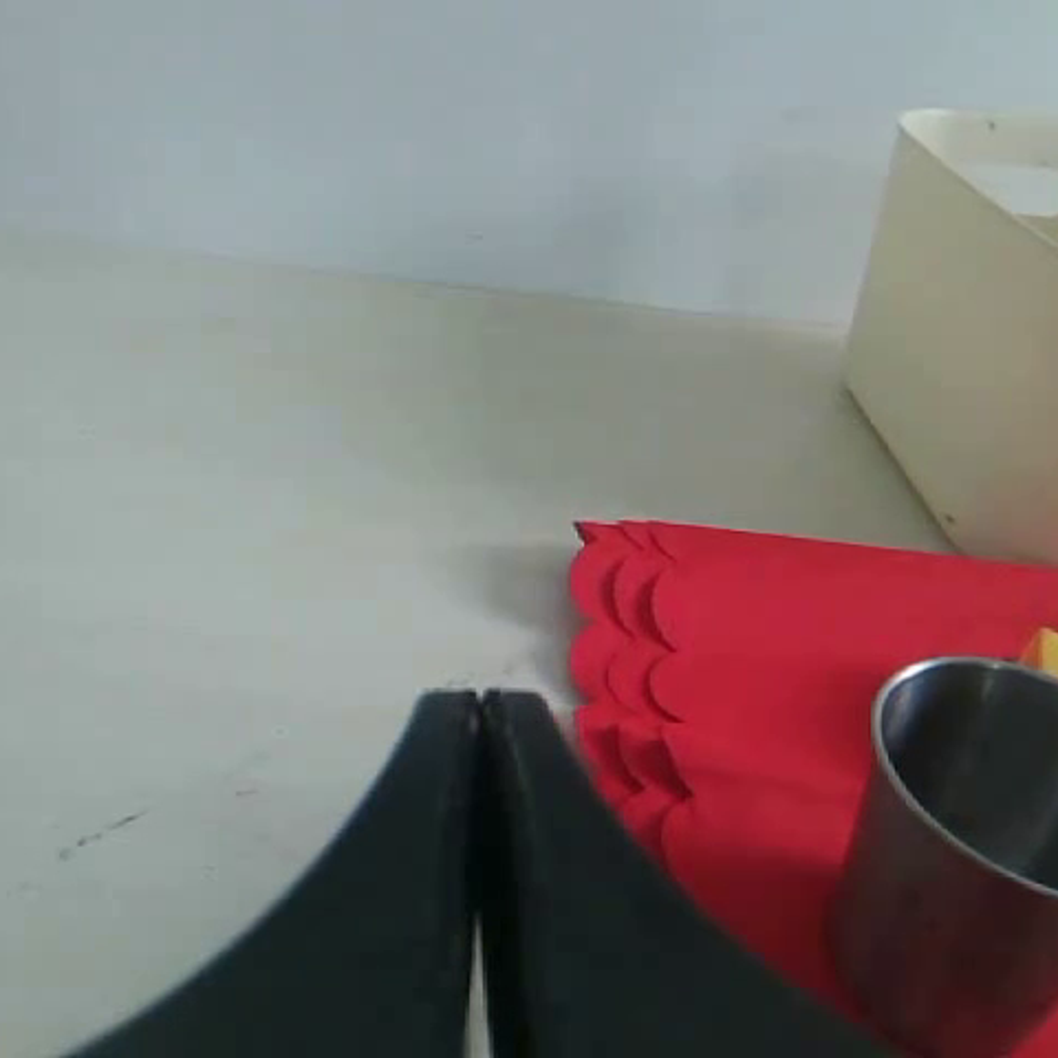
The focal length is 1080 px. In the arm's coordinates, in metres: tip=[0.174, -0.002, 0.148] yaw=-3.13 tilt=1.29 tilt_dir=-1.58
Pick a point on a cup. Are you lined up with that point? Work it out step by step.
Cup: pixel (1010, 840)
Where the gripper would land, going straight down: below the picture
Error right in the picture ≈ 0.139 m
Error up in the picture ≈ 0.086 m
Picture right, in the arm's axes = (cos(yaw), sin(yaw)) = (cos(-3.13), sin(-3.13)) = (-1.000, -0.012)
Picture up, in the arm's axes = (-sin(yaw), cos(yaw)) = (0.012, -1.000)
Move = error right × picture right + error up × picture up = 0.139 × (-1.000, -0.012) + 0.086 × (0.012, -1.000) = (-0.138, -0.088) m
Target = tip + move = (0.174, -0.002) + (-0.138, -0.088) = (0.036, -0.090) m
Distance to move = √((-0.138)² + (-0.088)²) = 0.164 m
Lined up (within 0.02 m)? 0.164 ≥ 0.02, so no
